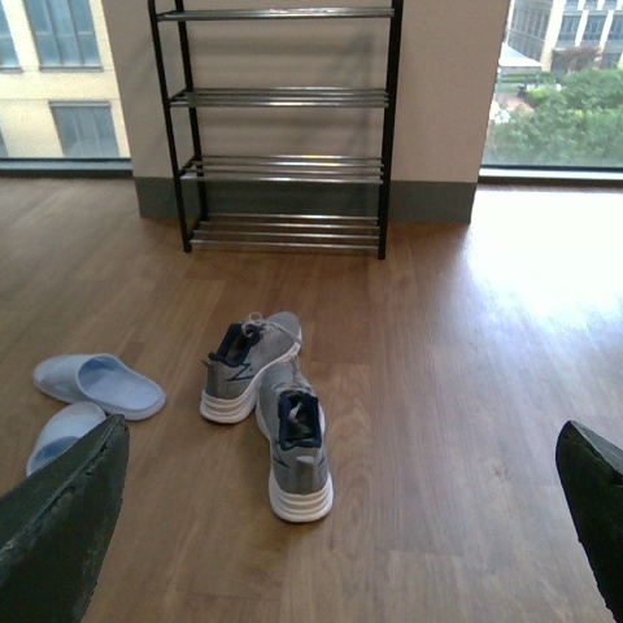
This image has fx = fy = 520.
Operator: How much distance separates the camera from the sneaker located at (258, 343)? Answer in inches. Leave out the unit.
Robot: 32.6
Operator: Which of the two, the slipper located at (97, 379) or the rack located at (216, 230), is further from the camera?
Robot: rack
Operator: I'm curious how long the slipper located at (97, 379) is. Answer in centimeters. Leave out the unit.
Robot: 23.1
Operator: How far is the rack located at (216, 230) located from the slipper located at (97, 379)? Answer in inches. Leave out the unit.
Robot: 28.3
